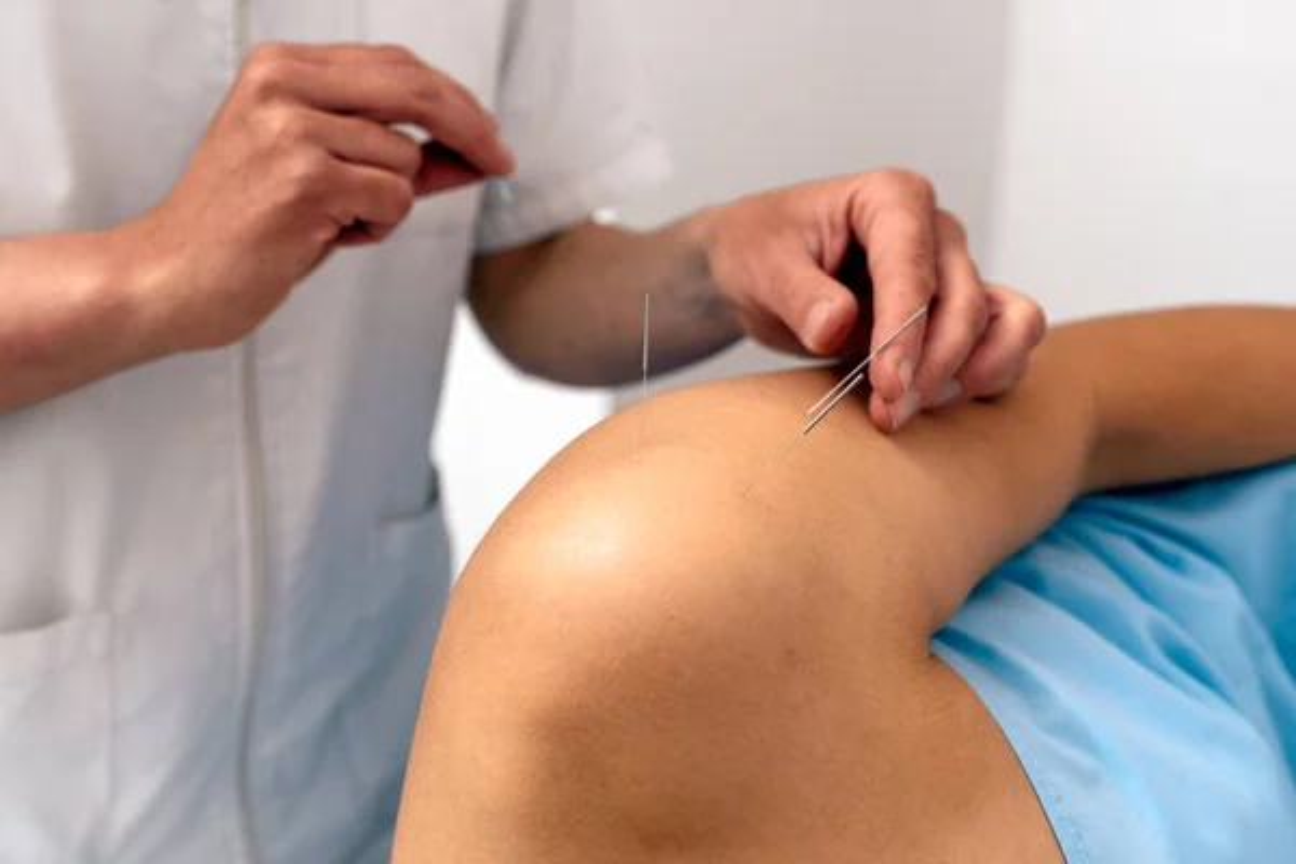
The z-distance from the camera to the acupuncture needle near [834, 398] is 60.0 centimeters.
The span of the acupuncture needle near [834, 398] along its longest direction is 8.0 centimeters.
